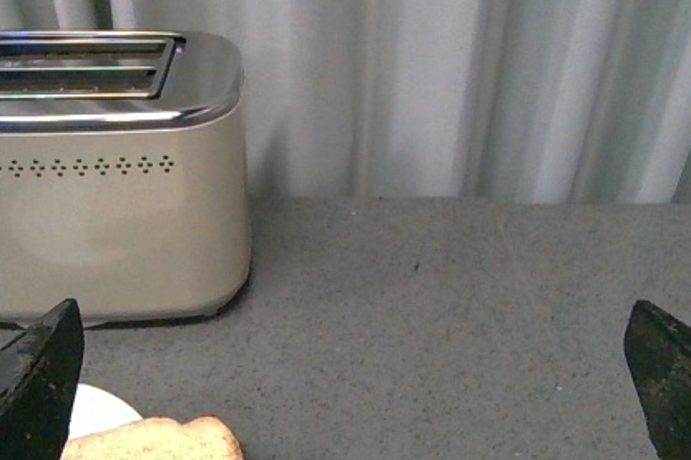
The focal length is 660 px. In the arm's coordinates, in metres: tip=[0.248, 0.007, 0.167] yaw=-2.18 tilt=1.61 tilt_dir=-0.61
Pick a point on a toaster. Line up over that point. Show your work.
Toaster: pixel (55, 165)
Spot straight below the gripper: below the image
Offset right in the image ≈ -0.156 m
Offset up in the image ≈ 0.289 m
Image right, in the arm's axes = (cos(yaw), sin(yaw)) = (cos(-2.18), sin(-2.18)) = (-0.572, -0.820)
Image up, in the arm's axes = (-sin(yaw), cos(yaw)) = (0.820, -0.572)
Move = offset right × image right + offset up × image up = -0.156 × (-0.572, -0.820) + 0.289 × (0.820, -0.572) = (0.326, -0.037) m
New position = tip + move = (0.248, 0.007) + (0.326, -0.037) = (0.574, -0.030) m
Distance to move = √(0.326² + (-0.037)²) = 0.328 m
Lined up to begin with (within 0.02 m)? 0.328 ≥ 0.02, so no
